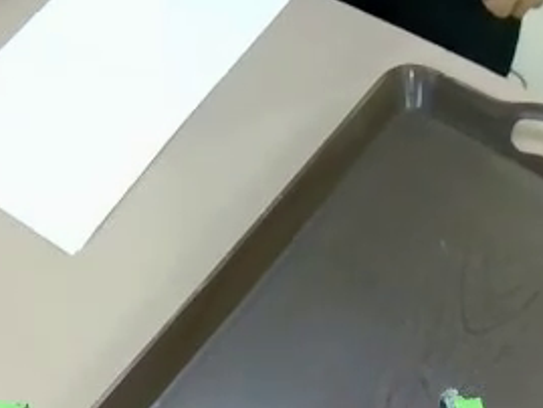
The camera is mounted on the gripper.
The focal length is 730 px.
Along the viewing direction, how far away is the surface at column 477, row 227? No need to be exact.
Approx. 49 cm
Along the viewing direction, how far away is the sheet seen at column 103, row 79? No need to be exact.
Approx. 60 cm
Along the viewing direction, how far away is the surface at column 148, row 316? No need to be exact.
Approx. 49 cm
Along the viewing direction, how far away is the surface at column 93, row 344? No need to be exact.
Approx. 48 cm
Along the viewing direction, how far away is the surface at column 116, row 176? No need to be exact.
Approx. 55 cm
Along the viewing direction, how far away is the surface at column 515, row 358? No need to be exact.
Approx. 44 cm
